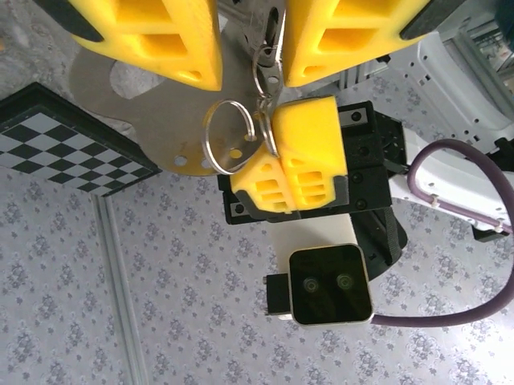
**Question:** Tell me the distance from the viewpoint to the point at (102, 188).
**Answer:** It's 78.4 cm away.

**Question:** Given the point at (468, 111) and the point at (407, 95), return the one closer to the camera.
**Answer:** The nearer one is the point at (468, 111).

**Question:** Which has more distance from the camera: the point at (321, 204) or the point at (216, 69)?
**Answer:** The point at (321, 204).

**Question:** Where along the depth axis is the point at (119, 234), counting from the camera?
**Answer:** It's 87.7 cm away.

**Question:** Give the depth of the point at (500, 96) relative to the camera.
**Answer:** 64.0 cm from the camera.

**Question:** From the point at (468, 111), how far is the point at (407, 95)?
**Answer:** Best guess: 38.7 cm.

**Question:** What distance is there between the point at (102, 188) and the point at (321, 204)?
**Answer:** Around 75.2 cm, point to point.

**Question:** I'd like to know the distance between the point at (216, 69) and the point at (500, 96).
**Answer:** Best guess: 77.7 cm.

